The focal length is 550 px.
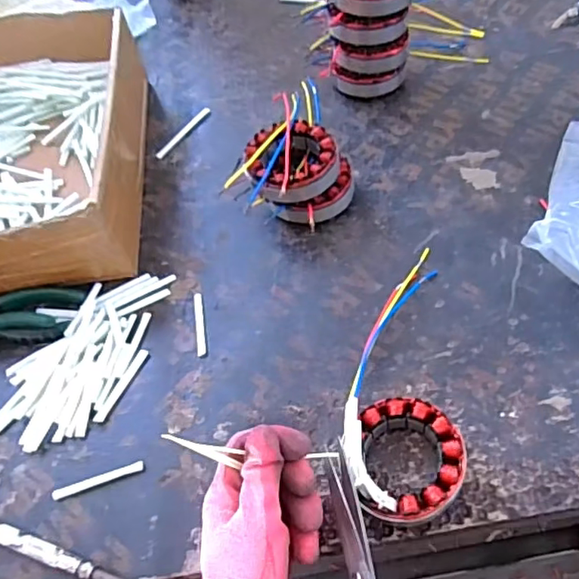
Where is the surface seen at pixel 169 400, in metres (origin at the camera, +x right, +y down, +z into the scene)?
(-0.092, 0.090, 0.459)

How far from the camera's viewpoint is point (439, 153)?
571 mm

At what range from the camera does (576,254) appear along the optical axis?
39.9cm

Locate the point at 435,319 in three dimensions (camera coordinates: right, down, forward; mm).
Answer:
(128, 26, 458)

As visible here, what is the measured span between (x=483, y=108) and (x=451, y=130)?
0.052 meters

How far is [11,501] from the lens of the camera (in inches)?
17.12

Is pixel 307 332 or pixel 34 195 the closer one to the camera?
pixel 307 332

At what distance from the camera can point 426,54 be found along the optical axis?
0.668 m

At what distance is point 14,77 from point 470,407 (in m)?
0.618

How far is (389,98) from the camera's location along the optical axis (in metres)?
0.639

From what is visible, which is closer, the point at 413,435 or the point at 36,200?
the point at 413,435

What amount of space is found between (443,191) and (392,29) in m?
0.179

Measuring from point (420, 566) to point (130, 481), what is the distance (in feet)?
1.551

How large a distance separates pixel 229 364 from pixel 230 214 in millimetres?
167

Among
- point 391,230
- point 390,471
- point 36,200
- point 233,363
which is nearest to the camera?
point 390,471

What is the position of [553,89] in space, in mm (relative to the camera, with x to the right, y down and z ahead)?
(304, -228, 597)

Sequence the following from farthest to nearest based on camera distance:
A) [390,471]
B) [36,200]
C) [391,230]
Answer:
1. [36,200]
2. [391,230]
3. [390,471]

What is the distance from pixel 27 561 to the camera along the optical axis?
40.7 cm

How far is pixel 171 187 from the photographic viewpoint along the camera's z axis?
0.604 metres

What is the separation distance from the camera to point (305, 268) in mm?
513

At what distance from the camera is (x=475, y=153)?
1.839 ft

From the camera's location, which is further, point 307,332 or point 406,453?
point 307,332

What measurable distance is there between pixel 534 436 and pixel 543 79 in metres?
0.435
